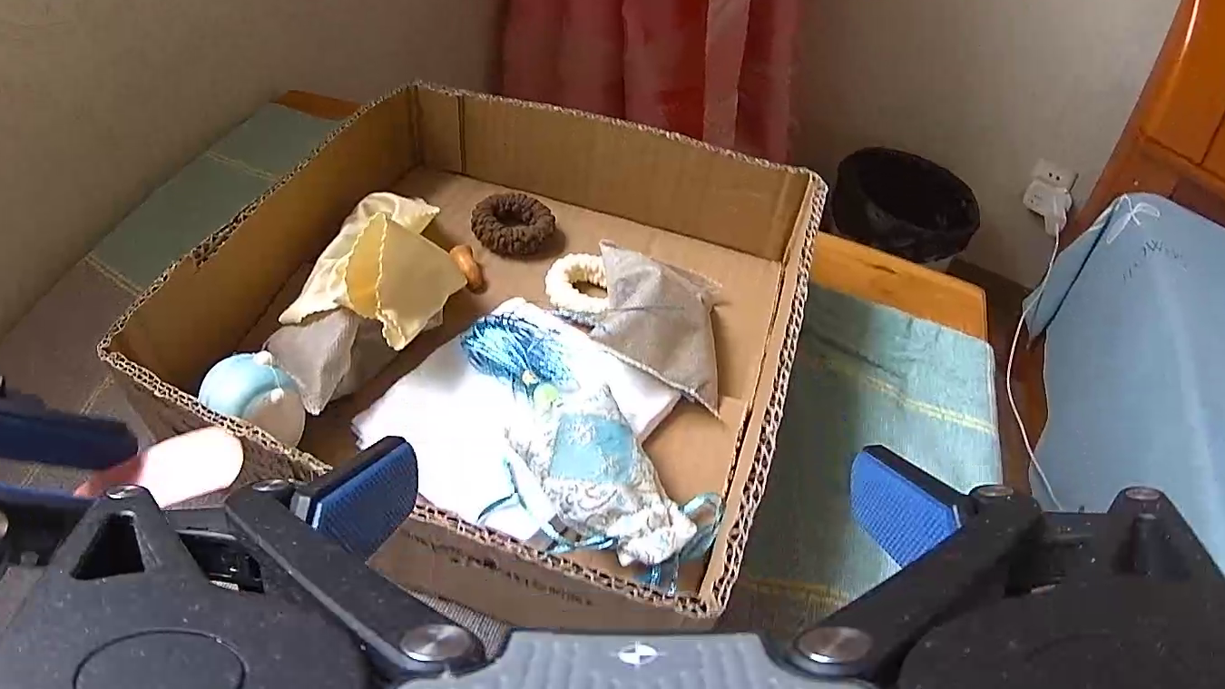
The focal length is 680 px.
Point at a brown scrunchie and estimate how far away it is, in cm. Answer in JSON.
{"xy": [512, 221], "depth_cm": 38.6}
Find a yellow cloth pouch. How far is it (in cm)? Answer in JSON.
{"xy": [378, 271], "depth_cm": 26.3}
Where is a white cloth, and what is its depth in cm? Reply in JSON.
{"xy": [442, 426], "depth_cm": 27.2}
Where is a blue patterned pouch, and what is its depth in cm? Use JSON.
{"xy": [601, 457], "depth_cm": 24.5}
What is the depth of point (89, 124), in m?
0.33
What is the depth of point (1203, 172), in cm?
75.9
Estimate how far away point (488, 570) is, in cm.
19.3
